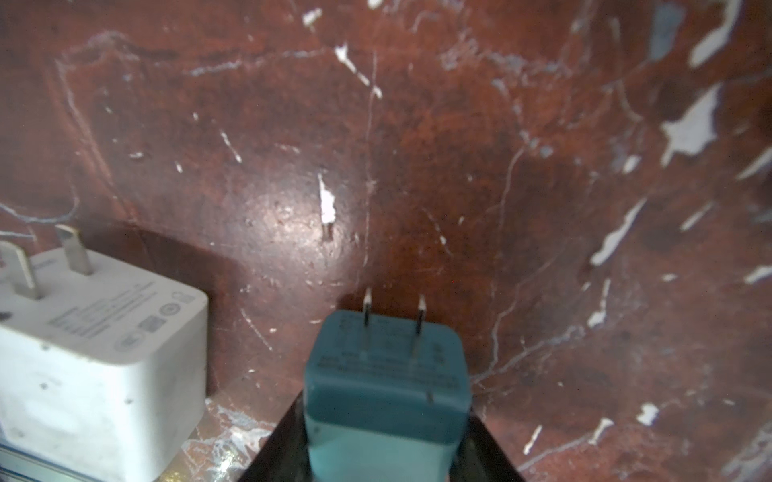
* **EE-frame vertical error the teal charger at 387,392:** up 3.0 centimetres
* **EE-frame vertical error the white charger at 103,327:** up 3.6 centimetres
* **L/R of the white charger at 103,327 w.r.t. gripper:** left
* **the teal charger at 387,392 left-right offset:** right 0.4 centimetres
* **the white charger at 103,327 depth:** 7.2 centimetres
